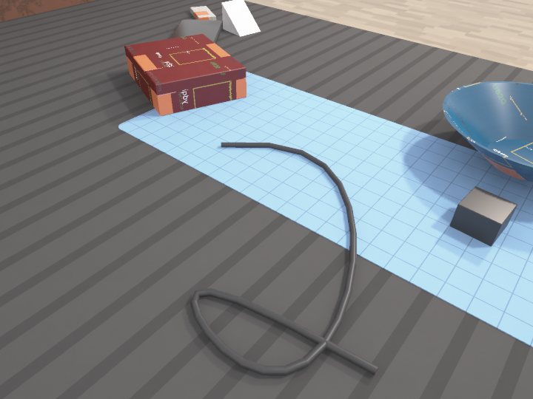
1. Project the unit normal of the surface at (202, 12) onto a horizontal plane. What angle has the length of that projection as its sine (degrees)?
0
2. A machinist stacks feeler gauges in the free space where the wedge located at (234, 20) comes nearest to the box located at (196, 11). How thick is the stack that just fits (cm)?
4.0
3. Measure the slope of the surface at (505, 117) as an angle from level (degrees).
39
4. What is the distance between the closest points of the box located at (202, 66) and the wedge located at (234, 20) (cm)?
11.5
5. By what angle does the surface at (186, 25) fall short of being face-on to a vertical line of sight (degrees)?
0
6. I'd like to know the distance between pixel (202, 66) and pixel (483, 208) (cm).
33.2
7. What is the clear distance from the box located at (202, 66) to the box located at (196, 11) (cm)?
17.3
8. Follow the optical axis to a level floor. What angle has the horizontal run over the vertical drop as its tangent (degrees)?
51
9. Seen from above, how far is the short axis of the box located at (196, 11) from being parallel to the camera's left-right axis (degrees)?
22
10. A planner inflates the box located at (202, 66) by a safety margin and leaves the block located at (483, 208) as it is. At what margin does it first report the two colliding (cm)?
28.0
